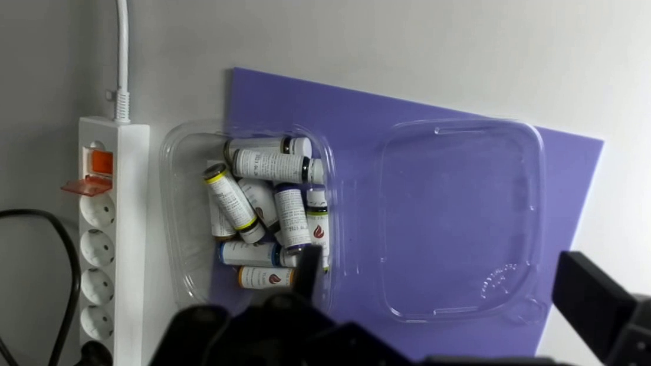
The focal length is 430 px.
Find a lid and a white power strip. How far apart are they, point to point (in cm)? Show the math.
Lid: at (459, 168), depth ≈ 37.8 cm
White power strip: at (112, 210), depth ≈ 42.9 cm
Gap across the image ≈ 33.3 cm
Depth gap = 42.9 − 37.8 = 5.1 cm
Straight-line distance = √(gap across the image² + depth gap²) = √(33.3² + 5.1²) = 33.7 cm
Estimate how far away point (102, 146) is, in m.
0.411
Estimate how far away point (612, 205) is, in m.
0.358
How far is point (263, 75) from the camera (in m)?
0.398
